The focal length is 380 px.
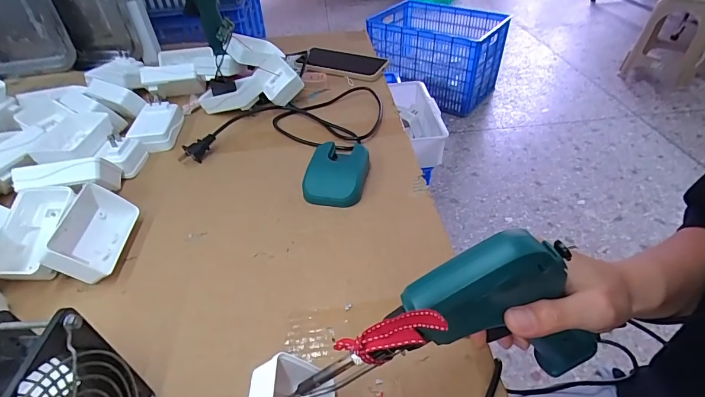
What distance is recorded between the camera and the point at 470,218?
4.718 ft

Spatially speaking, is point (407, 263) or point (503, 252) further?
point (407, 263)

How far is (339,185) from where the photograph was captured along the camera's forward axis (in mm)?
420

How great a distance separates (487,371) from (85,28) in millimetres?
868

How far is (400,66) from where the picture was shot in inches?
82.29

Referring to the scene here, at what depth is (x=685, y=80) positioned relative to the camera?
6.952ft

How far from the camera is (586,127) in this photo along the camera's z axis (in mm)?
1884

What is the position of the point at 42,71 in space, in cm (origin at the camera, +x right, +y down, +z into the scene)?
(-58.5, -24.0, 71.9)

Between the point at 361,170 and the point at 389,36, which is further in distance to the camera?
the point at 389,36

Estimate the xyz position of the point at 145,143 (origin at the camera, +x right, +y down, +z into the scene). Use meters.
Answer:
(-0.272, -0.072, 0.499)

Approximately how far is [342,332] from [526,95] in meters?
2.236

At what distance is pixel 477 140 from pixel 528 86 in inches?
28.91

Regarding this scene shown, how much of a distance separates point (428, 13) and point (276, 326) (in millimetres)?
2506

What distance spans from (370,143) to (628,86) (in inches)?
92.95

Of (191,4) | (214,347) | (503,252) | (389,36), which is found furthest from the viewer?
(389,36)

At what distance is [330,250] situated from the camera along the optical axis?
37.1cm

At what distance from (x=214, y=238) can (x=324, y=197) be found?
4.77 inches

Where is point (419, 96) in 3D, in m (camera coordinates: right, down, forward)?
(0.194, -0.293, 1.096)

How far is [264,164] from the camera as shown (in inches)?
18.76

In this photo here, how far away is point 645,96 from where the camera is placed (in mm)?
2081

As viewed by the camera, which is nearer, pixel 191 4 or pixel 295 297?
pixel 295 297

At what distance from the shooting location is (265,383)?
0.231 meters

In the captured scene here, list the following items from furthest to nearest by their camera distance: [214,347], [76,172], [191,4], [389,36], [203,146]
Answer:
[389,36] > [191,4] > [203,146] > [76,172] > [214,347]
